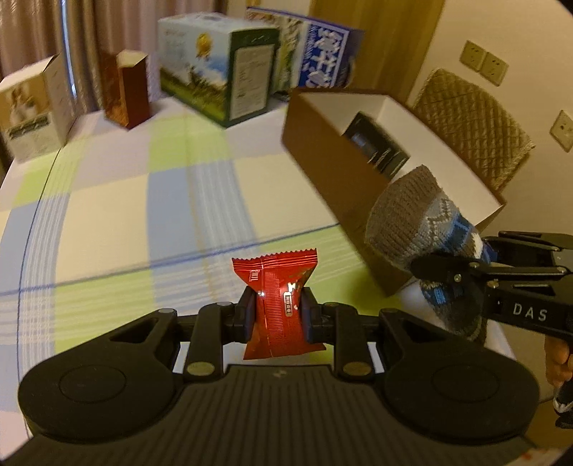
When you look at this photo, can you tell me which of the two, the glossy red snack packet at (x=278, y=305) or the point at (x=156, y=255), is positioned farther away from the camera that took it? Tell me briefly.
The point at (x=156, y=255), by depth.
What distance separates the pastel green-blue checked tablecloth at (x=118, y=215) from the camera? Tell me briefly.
34.0 cm, roughly.
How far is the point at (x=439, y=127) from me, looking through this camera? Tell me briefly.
It's about 72.6 cm away.
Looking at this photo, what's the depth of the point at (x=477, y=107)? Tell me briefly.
About 58.1 cm.
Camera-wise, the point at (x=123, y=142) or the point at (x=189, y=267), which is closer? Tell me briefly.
The point at (x=189, y=267) is nearer the lens.
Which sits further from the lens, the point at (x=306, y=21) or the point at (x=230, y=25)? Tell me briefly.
The point at (x=306, y=21) is further.
